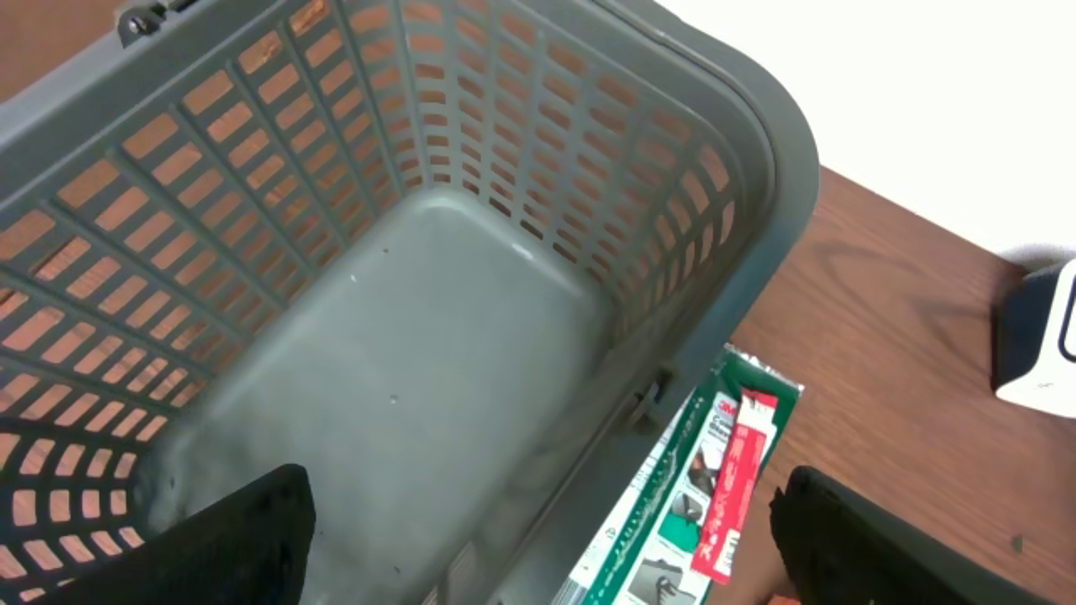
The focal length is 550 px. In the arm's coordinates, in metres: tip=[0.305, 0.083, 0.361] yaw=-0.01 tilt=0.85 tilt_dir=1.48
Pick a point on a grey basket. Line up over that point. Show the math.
Grey basket: pixel (406, 226)
Spot straight below the gripper: (499, 519)
Error right in the image ≈ -0.093 m
Error up in the image ≈ 0.248 m
Image right, in the arm's axes = (cos(yaw), sin(yaw)) = (cos(-0.01), sin(-0.01)) = (1.000, -0.010)
Image up, in the arm's axes = (-sin(yaw), cos(yaw)) = (0.010, 1.000)
Move = error right · image right + error up · image up = -0.093 · (1.000, -0.010) + 0.248 · (0.010, 1.000) = (-0.091, 0.249) m
New position = tip + move = (0.305, 0.083) + (-0.091, 0.249) = (0.214, 0.332) m
Distance to move = √((-0.091)² + 0.249²) = 0.265 m
Lined up to begin with (within 0.02 m)? 0.265 ≥ 0.02, so no
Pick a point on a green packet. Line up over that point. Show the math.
Green packet: pixel (632, 568)
Spot straight below the gripper: (499, 519)
Error right in the image ≈ 0.103 m
Error up in the image ≈ -0.034 m
Image right, in the arm's axes = (cos(yaw), sin(yaw)) = (cos(-0.01), sin(-0.01)) = (1.000, -0.010)
Image up, in the arm's axes = (-sin(yaw), cos(yaw)) = (0.010, 1.000)
Move = error right · image right + error up · image up = 0.103 · (1.000, -0.010) + (-0.034) · (0.010, 1.000) = (0.103, -0.035) m
New position = tip + move = (0.305, 0.083) + (0.103, -0.035) = (0.408, 0.048) m
Distance to move = √(0.103² + (-0.035)²) = 0.109 m
Lined up to begin with (within 0.02 m)? 0.109 ≥ 0.02, so no
